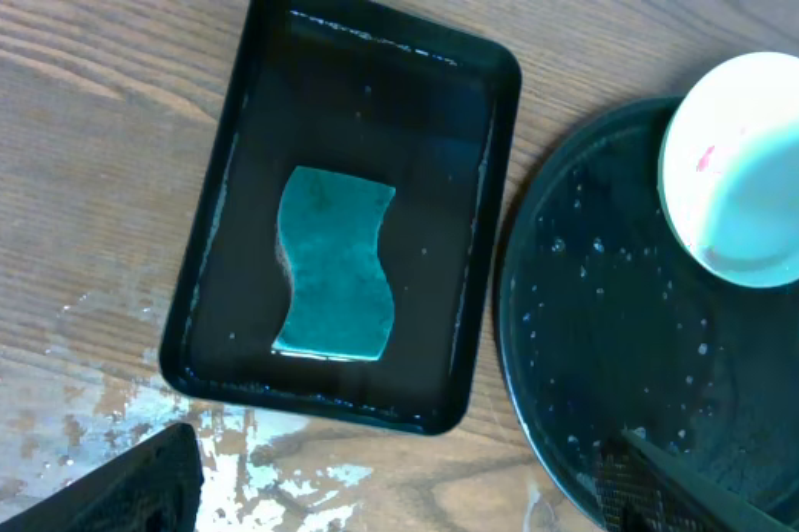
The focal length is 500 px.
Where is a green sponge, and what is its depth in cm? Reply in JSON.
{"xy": [335, 262], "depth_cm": 31.4}
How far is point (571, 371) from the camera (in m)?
0.368
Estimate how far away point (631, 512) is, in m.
0.083
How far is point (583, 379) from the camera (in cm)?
37.0
